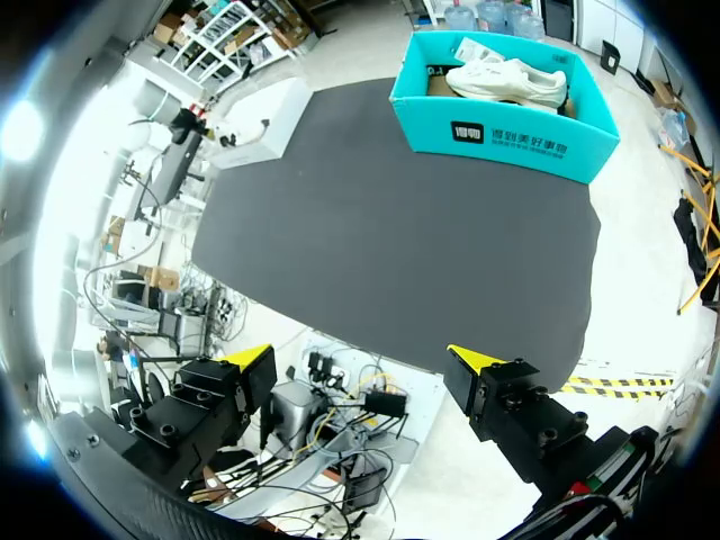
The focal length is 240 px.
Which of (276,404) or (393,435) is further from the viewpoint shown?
(276,404)

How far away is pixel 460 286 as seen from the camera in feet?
1.252

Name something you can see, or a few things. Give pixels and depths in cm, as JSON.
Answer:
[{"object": "teal cardboard box", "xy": [529, 142], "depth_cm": 28.9}]

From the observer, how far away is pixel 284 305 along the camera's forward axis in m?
0.527

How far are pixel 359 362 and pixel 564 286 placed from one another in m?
0.978

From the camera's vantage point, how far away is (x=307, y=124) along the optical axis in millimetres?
626

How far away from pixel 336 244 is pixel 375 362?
30.46 inches

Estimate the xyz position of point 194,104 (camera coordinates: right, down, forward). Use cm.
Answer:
(-333.9, -321.8, 301.0)

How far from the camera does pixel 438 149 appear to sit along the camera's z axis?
422 millimetres

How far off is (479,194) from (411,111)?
7.64 inches

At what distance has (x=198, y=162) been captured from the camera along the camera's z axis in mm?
2559

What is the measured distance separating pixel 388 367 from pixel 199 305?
1.749m

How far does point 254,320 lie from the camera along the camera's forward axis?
62.45 inches

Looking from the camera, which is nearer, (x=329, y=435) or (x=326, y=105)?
(x=326, y=105)

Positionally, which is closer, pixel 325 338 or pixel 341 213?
pixel 341 213

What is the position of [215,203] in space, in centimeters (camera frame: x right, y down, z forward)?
(-55.7, -23.9, 76.3)

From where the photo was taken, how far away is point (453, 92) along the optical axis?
438 mm

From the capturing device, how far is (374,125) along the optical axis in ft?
1.709
